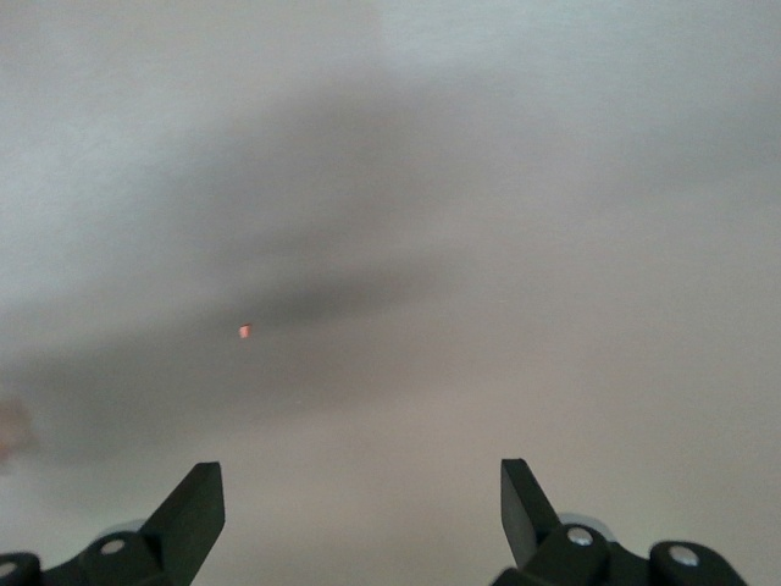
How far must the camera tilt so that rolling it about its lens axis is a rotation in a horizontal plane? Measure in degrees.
27°
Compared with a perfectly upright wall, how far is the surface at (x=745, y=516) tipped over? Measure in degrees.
90°
